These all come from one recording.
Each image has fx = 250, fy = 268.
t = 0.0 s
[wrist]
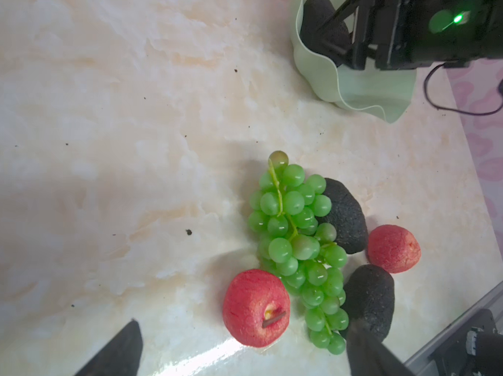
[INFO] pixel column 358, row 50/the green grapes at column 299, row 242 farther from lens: pixel column 358, row 50
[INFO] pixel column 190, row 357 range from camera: 0.189 meters
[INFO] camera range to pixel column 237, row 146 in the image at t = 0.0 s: 0.254 meters
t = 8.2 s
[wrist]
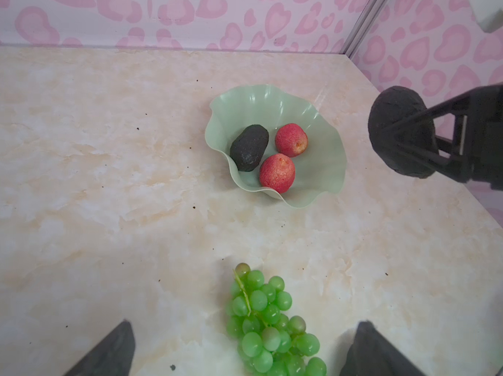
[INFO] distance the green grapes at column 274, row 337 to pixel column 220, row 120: 0.278 meters
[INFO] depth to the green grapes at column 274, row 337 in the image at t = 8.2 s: 0.224 meters
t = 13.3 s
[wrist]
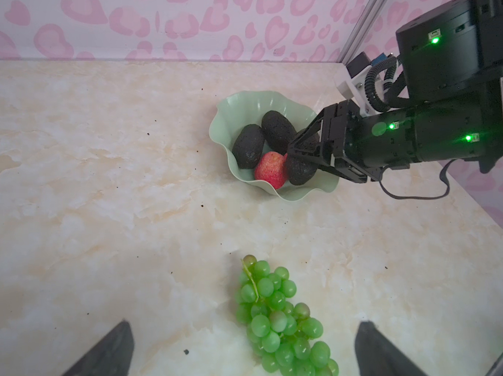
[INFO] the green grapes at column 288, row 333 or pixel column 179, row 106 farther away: pixel column 179, row 106
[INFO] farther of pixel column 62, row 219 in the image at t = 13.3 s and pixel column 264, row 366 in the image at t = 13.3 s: pixel column 62, row 219 in the image at t = 13.3 s
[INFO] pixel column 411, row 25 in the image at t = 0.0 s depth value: 0.230 meters
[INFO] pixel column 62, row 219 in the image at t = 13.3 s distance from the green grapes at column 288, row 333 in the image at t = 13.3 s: 0.291 meters
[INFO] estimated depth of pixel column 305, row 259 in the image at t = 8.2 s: 0.351 meters
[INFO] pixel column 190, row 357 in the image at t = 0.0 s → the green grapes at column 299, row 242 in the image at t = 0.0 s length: 0.120 meters
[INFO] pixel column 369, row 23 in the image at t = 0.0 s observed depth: 0.232 meters
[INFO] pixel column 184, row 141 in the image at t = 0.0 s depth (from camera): 0.226 meters
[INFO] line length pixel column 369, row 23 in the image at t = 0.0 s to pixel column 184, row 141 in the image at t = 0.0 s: 0.196 meters
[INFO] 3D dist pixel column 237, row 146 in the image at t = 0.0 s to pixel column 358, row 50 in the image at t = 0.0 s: 0.146 meters
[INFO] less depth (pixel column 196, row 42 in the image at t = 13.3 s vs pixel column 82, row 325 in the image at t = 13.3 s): pixel column 82, row 325 in the image at t = 13.3 s
